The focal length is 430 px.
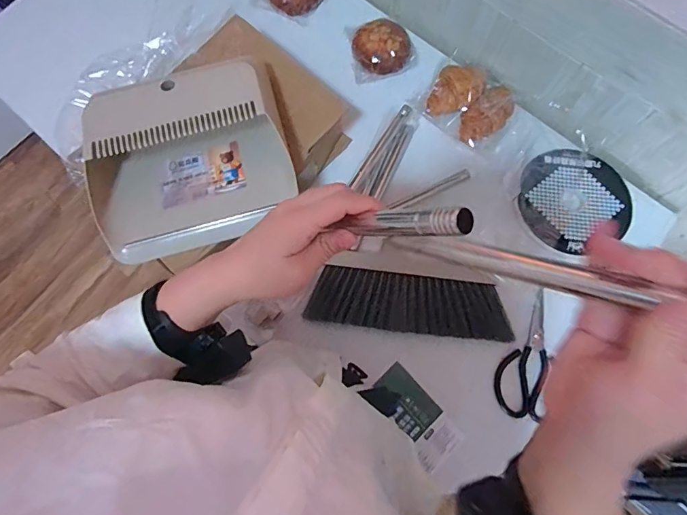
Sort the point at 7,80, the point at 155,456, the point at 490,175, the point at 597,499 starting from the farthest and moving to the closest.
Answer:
1. the point at 7,80
2. the point at 490,175
3. the point at 597,499
4. the point at 155,456

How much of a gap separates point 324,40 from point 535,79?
1.253 ft

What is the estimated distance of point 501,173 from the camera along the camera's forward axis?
2.265 feet

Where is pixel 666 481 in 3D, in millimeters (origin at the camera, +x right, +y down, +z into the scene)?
(582, 398, 813)

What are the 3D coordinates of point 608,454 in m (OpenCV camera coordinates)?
(0.146, 0.107, 0.247)

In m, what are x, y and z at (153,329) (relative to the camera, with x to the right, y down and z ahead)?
(-0.148, 0.055, 0.338)

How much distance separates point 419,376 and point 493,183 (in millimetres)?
328

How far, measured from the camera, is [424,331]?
64.4 centimetres

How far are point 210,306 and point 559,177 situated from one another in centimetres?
60.3

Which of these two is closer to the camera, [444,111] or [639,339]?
[639,339]

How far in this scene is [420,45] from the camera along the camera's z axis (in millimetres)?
719

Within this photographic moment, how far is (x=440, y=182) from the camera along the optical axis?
0.69 metres

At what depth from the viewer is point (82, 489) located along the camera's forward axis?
20.2cm

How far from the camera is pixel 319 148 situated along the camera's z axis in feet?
2.07

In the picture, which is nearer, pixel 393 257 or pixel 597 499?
pixel 597 499

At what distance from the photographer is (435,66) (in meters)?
0.72

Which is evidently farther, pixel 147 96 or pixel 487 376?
pixel 487 376

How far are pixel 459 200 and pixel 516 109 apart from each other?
0.623 feet

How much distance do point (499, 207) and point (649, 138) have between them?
23.5 centimetres

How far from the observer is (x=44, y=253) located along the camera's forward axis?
1368mm

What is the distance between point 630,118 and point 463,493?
1.981 feet

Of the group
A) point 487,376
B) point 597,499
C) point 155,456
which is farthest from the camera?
point 487,376

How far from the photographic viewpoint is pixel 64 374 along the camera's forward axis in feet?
1.09
